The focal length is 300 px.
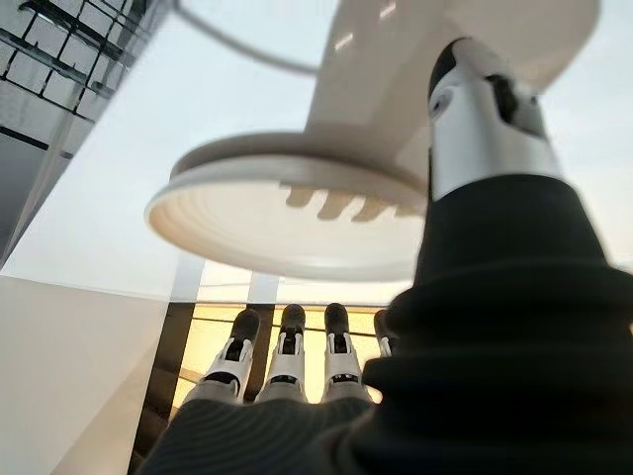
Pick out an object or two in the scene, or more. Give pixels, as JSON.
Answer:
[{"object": "plate", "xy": [287, 218]}]

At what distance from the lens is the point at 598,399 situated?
4.0 centimetres

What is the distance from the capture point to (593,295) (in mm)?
43
